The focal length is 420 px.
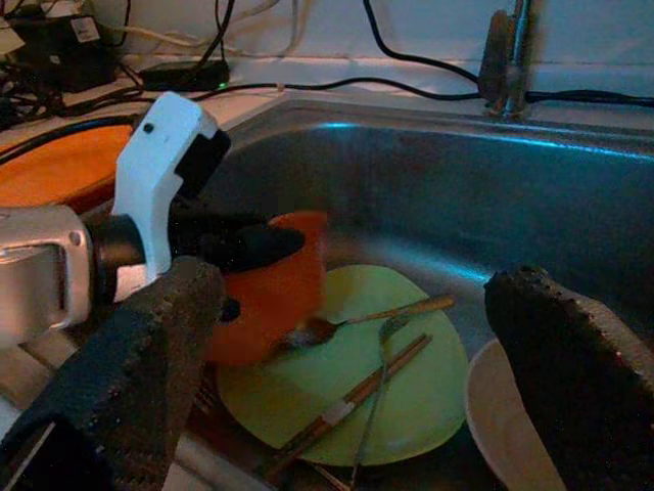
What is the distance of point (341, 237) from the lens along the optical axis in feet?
1.685

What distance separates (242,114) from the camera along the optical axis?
1.677 feet

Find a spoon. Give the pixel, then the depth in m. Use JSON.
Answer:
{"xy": [358, 319], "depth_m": 0.422}

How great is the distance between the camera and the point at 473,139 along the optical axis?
0.394m

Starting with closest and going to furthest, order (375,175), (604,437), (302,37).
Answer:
(604,437) → (375,175) → (302,37)

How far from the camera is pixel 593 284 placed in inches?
14.97

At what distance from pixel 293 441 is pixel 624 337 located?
29.8 centimetres

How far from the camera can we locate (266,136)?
0.451 meters

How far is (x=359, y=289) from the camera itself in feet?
1.493

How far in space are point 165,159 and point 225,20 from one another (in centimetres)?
44.9

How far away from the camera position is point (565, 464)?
0.075 metres

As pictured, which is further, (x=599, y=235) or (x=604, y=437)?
(x=599, y=235)

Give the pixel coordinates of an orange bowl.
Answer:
[272, 298]

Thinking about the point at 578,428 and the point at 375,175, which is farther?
the point at 375,175

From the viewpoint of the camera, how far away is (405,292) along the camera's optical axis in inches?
17.70

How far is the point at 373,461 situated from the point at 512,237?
252 mm

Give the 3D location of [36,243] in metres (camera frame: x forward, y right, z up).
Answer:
(0.178, -0.126, -0.001)

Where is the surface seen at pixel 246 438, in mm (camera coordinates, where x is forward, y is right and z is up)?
(337, -66, -161)

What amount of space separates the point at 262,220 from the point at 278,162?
0.640 ft

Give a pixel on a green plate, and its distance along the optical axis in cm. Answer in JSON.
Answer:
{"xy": [317, 378], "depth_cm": 36.9}
